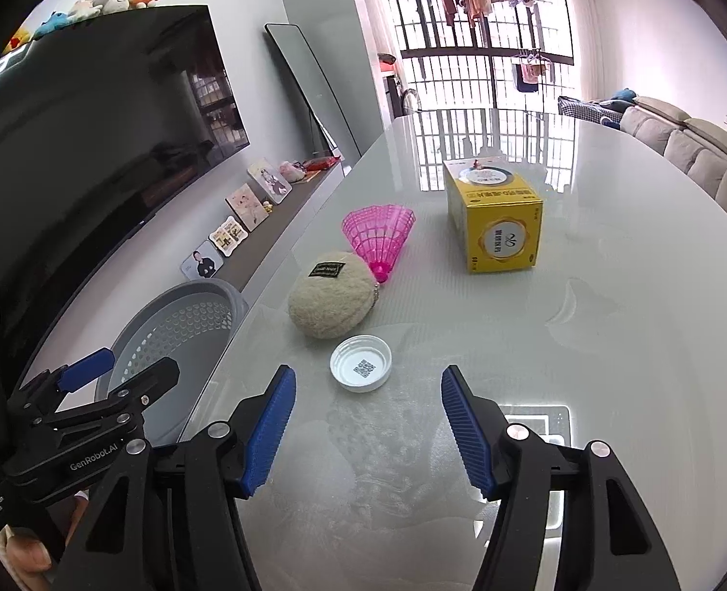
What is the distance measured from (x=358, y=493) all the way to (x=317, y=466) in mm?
30

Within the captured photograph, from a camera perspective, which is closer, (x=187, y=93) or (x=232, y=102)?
(x=187, y=93)

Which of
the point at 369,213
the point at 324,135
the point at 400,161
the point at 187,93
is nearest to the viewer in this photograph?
the point at 369,213

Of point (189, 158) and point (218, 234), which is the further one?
point (218, 234)

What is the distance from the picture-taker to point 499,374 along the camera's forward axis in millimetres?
171

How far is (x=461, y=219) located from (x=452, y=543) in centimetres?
23.3

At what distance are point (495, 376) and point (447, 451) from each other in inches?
2.27

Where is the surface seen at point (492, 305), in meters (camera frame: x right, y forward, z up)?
(0.099, 0.215, -0.007)

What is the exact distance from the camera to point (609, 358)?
0.502ft

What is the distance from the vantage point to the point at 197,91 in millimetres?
851

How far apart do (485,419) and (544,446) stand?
2.1 cm

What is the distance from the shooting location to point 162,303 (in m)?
0.378

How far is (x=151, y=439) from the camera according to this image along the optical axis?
31.6 centimetres

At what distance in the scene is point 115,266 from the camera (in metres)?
0.715

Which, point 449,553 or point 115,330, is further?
point 115,330

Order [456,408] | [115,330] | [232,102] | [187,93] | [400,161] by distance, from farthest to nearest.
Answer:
[232,102] > [187,93] > [115,330] > [400,161] > [456,408]

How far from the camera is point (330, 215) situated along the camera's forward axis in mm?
379

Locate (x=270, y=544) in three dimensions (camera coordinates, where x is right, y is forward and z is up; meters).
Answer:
(-0.053, 0.118, -0.139)

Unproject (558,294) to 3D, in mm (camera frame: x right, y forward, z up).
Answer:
(159, 205, 2)

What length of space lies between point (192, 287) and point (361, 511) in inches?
14.64

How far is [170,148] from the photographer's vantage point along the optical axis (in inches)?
31.62

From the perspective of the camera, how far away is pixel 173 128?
0.795 m
